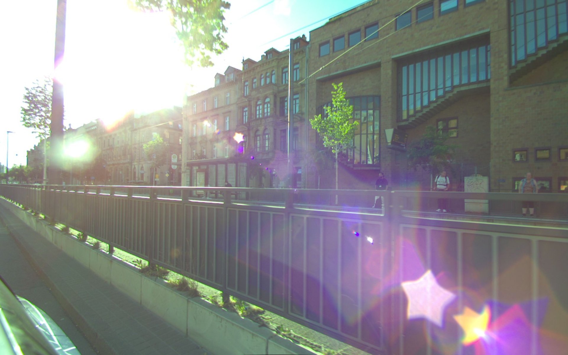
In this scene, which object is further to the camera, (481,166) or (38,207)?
(481,166)

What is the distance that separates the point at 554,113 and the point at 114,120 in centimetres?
8236

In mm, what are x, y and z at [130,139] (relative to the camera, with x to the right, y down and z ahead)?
(-33547, -8129, 66466)

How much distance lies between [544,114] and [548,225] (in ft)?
53.8

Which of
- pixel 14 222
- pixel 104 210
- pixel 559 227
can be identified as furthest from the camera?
pixel 14 222

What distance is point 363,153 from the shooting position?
30.1m

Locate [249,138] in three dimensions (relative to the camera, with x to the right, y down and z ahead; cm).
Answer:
(-407, -493, 3958)

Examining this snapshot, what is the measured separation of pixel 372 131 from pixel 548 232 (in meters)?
22.1

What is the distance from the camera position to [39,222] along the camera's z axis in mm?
8122

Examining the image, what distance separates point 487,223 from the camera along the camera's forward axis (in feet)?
30.2

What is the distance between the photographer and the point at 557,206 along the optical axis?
33.1 ft

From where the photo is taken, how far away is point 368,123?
1278 inches

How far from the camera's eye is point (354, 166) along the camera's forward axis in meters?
27.9

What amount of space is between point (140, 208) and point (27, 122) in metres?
5.93

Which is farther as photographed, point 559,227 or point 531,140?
point 531,140

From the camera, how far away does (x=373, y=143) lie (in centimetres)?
2744

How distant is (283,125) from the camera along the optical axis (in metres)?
35.4

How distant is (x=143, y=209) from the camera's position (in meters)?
15.2

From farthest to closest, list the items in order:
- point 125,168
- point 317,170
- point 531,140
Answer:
point 125,168
point 317,170
point 531,140

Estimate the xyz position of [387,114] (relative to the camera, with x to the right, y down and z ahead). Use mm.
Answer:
(9894, -5478, 27045)

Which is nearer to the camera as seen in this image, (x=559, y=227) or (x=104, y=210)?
(x=104, y=210)

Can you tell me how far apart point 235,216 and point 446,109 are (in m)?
24.1

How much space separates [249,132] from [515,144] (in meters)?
28.2
